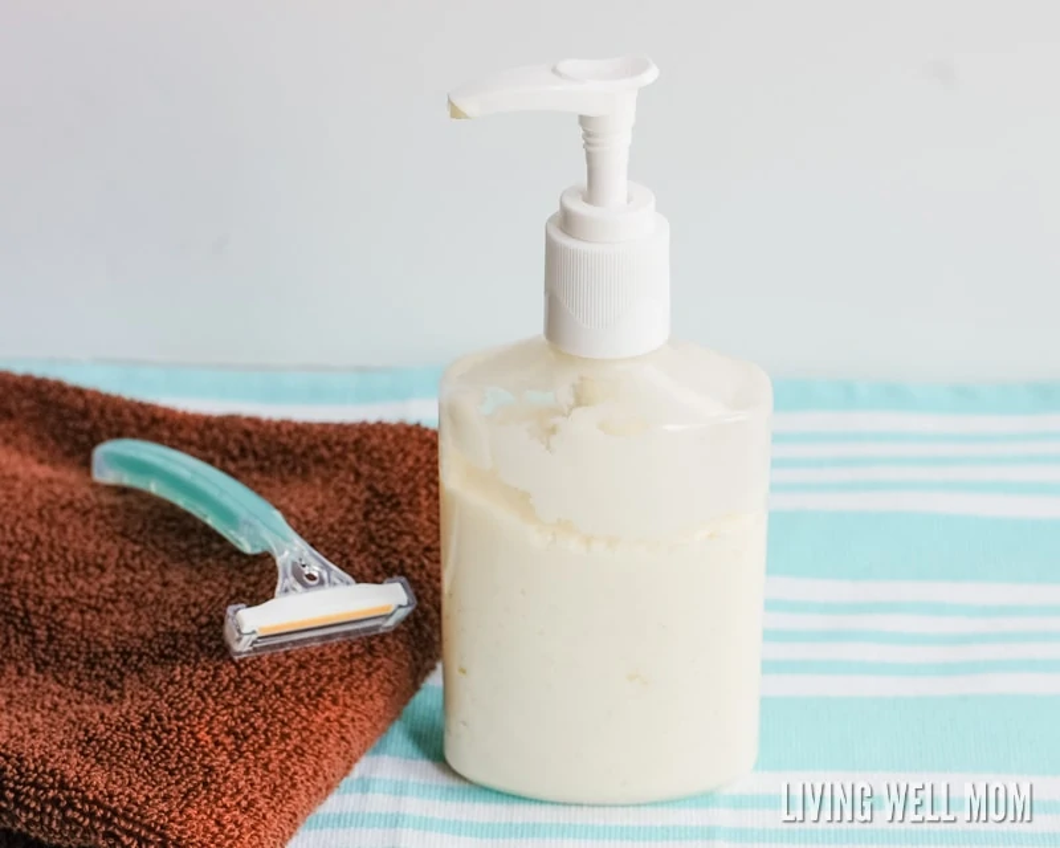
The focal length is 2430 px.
[INFO] the pump bottle near column 599, row 502 width (mm): 71
[INFO] the pump bottle near column 599, row 502 overall length (mm): 164
[INFO] longest extent of the white plastic cap near column 595, row 211 (mm): 64
[INFO] the yellow lubricating strip near column 325, row 620 depth value (mm): 585
[INFO] the yellow lubricating strip near column 325, row 620 real-world length (mm): 33
[INFO] the razor head near column 317, row 616 longest visible dimension (mm): 47
[INFO] estimated 3D distance, the razor near column 259, row 531 to the razor head near column 317, row 616 (mm): 36
